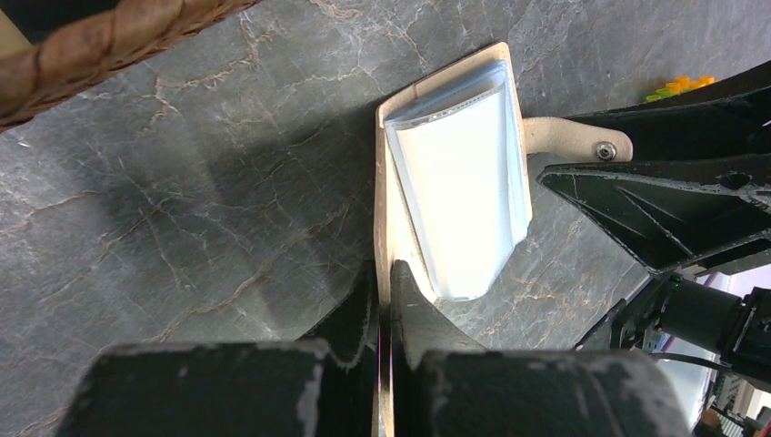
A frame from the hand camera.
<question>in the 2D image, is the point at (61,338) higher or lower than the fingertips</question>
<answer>lower</answer>
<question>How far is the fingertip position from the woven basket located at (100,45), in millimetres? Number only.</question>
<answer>117</answer>
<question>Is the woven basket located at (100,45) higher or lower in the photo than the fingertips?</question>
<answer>higher</answer>
